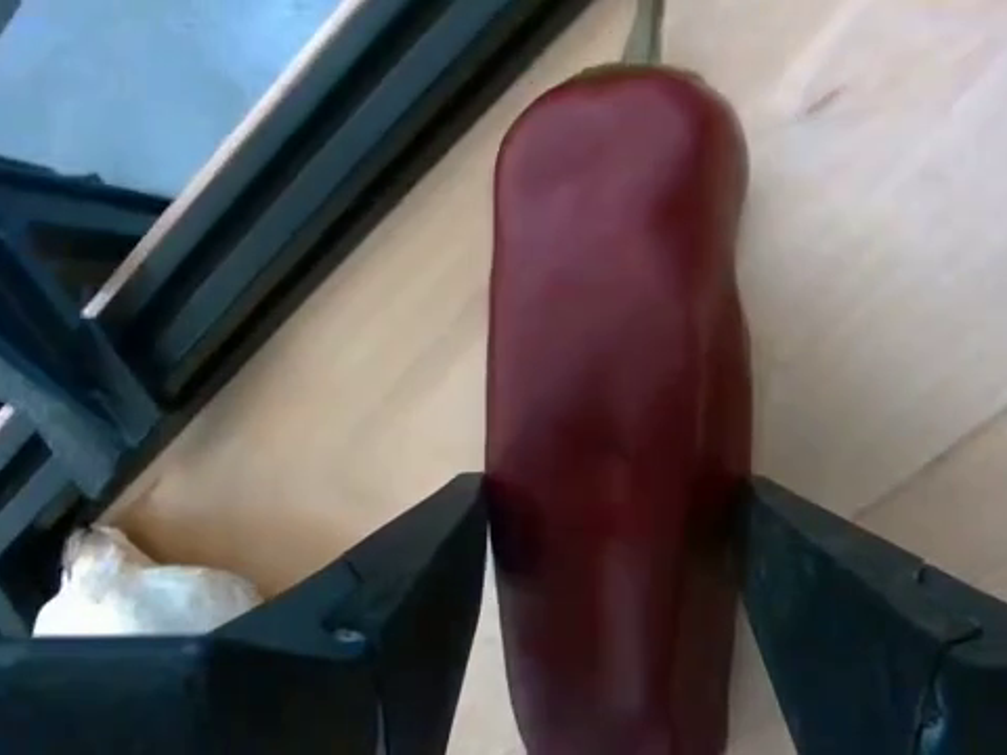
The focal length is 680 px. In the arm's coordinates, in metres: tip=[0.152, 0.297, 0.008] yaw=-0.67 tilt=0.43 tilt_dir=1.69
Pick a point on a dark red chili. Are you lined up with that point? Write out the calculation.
Dark red chili: at (617, 399)
Where the gripper would land: (618, 503)
Error right in the image ≈ 0.002 m
Error up in the image ≈ 0.017 m
Image right, in the arm's axes = (cos(yaw), sin(yaw)) = (cos(-0.67), sin(-0.67)) = (0.784, -0.621)
Image up, in the arm's axes = (-sin(yaw), cos(yaw)) = (0.621, 0.784)
Move = error right × image right + error up × image up = 0.002 × (0.784, -0.621) + 0.017 × (0.621, 0.784) = (0.012, 0.012) m
Goal = tip + move = (0.152, 0.297) + (0.012, 0.012) = (0.164, 0.309) m
Length of the move = √(0.012² + 0.012²) = 0.017 m
Lined up (within 0.02 m)? 0.017 < 0.02, so yes
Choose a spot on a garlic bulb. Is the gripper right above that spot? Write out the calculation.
Garlic bulb: at (143, 588)
Where the gripper would land: (618, 503)
Error right in the image ≈ -0.087 m
Error up in the image ≈ -0.019 m
Image right, in the arm's axes = (cos(yaw), sin(yaw)) = (cos(-0.67), sin(-0.67)) = (0.784, -0.621)
Image up, in the arm's axes = (-sin(yaw), cos(yaw)) = (0.621, 0.784)
Move = error right × image right + error up × image up = -0.087 × (0.784, -0.621) + (-0.019) × (0.621, 0.784) = (-0.080, 0.039) m
Goal = tip + move = (0.152, 0.297) + (-0.080, 0.039) = (0.072, 0.336) m
Length of the move = √((-0.080)² + 0.039²) = 0.089 m
Lined up (within 0.02 m)? 0.089 ≥ 0.02, so no
